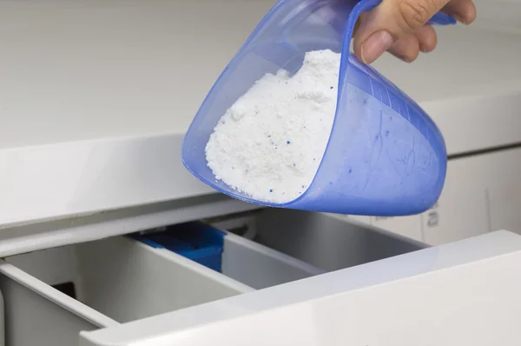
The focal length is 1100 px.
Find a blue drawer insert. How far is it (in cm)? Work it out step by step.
Pixel: (189, 242)
Edge pixels: (132, 235), (222, 249)
Span in pixels = √((222 - 132)² + (249 - 235)²) = 91 px
True span ≈ 5.5 cm
Distance from the camera = focal length × true span / span in pixels = 1100 × 5.5 / 91 = 66.5 cm
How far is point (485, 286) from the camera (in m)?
0.512
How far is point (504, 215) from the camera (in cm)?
77.7
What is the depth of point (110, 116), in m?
0.611
